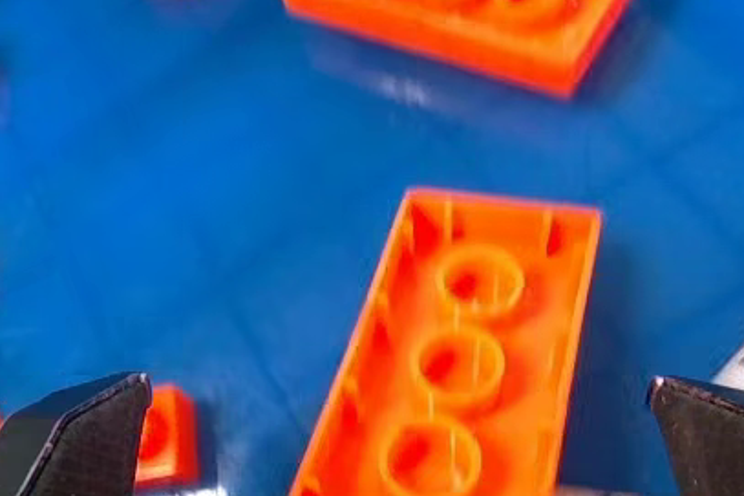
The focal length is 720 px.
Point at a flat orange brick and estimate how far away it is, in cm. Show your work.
Pixel: (445, 390)
Edges: (339, 375), (565, 416)
Size in pixels = √((565 − 339)² + (416 − 375)²) = 230 px
True size ≈ 3.3 cm
Depth = focal length × true size / size in pixels = 720 × 3.3 / 230 = 10.3 cm
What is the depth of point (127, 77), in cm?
17.5
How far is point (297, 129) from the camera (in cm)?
15.5
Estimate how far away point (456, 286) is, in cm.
11.9
